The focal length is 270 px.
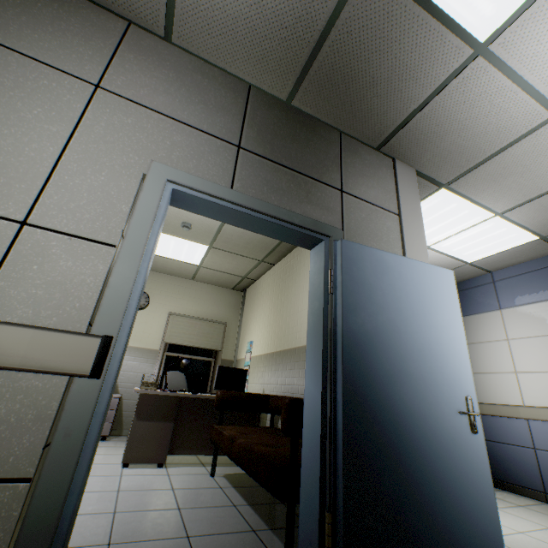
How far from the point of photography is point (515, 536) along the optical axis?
8.11 feet

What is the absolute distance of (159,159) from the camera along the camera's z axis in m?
1.70

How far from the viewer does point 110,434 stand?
4742mm

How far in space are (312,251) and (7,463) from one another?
1951 mm

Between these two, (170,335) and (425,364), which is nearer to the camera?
(425,364)

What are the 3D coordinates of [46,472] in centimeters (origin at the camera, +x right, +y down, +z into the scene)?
(-85, 74, 103)

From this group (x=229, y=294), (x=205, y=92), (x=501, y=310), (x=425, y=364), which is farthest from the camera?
(x=229, y=294)

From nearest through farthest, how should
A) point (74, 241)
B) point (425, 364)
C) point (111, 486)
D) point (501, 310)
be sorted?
point (74, 241), point (425, 364), point (111, 486), point (501, 310)

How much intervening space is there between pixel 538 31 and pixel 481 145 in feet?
2.97

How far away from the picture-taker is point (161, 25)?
1941 mm

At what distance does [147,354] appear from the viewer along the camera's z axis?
572 centimetres

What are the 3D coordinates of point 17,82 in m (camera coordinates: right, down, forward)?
(-1.39, -1.04, 1.49)

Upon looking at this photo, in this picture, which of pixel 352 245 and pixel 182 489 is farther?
pixel 182 489

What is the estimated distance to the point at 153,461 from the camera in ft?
11.2

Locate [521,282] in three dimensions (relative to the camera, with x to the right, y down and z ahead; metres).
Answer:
(3.99, 0.14, 4.41)

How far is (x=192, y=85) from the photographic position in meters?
2.01

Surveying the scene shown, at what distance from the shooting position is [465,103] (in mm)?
2240

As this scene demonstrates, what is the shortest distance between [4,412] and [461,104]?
344cm

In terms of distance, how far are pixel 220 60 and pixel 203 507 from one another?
12.3 feet

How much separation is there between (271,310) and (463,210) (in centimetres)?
326

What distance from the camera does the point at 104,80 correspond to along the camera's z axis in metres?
1.72

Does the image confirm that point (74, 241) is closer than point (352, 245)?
Yes

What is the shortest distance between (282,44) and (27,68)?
1.59 metres
